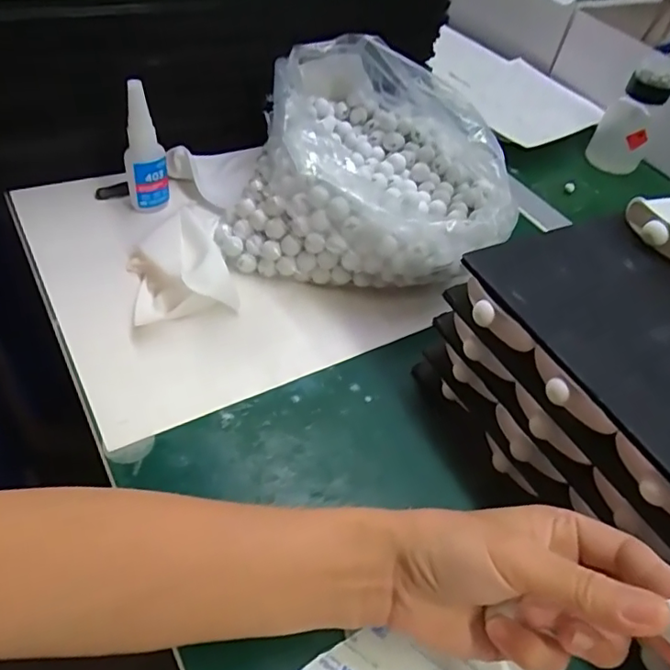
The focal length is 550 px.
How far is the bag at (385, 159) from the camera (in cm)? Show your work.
Edge pixels: (222, 218), (518, 216)
True size ≈ 25.8 cm
Apparent size = √((518 - 222)² + (218 - 216)²) = 296 px
Depth = focal length × true size / apparent size = 550 × 25.8 / 296 = 47.9 cm
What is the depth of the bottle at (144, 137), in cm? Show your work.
Edge pixels: (136, 78), (150, 212)
True size ≈ 10.9 cm
Apparent size = √((150 - 136)² + (212 - 78)²) = 135 px
Depth = focal length × true size / apparent size = 550 × 10.9 / 135 = 44.4 cm
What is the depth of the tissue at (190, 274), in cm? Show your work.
Edge pixels: (181, 208), (198, 312)
True size ≈ 8.0 cm
Apparent size = √((198 - 181)² + (312 - 208)²) = 105 px
Depth = focal length × true size / apparent size = 550 × 8.0 / 105 = 41.9 cm
